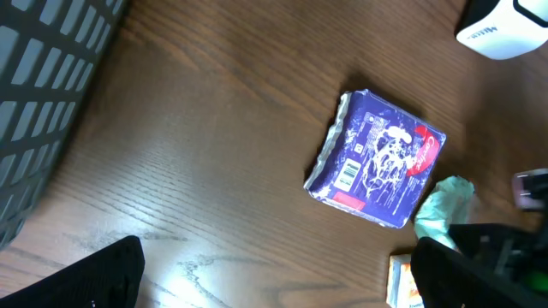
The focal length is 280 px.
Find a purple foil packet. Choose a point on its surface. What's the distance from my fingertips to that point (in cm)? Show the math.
Where the fingertips would meet: at (273, 253), depth: about 9.5 cm
Purple foil packet: at (368, 179), depth: about 30.2 cm
Ahead = object depth - fingertip depth = 30.2 - 9.5 = 20.7 cm
Right of the fingertips: about 10.1 cm
Down from the fingertips: about -0.7 cm
Total distance = sqrt(ahead^2 + right^2 + down^2) = sqrt(20.7^2 + 10.1^2 + (-0.7)^2) = 23.0 cm
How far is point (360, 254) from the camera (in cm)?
37.8
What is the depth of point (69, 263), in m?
0.298
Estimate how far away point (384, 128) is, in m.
0.299
